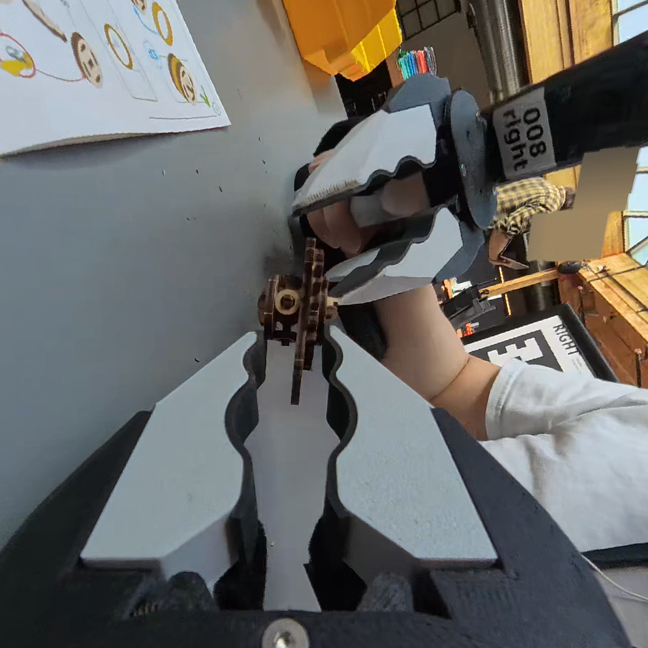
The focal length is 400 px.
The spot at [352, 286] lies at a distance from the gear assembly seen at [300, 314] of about 0.04 m.
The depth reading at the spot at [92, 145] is 0.13 m.
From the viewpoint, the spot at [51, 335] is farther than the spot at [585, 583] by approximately 0.04 m.
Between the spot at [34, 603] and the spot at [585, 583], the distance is 0.08 m.
